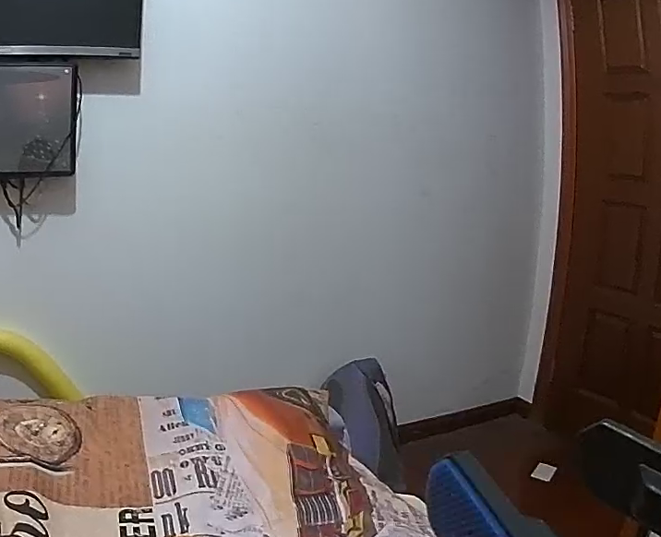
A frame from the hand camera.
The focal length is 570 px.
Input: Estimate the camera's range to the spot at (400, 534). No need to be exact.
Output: 63 cm
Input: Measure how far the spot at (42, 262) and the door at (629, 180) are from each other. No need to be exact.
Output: 206 cm
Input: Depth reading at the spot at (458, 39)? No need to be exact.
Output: 200 cm
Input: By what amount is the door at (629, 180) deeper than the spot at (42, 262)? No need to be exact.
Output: 63 cm
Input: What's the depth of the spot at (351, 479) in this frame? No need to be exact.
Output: 75 cm
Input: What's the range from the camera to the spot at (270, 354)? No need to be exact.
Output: 177 cm
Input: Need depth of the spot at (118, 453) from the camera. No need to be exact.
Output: 71 cm
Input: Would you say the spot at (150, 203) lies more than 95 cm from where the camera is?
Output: Yes
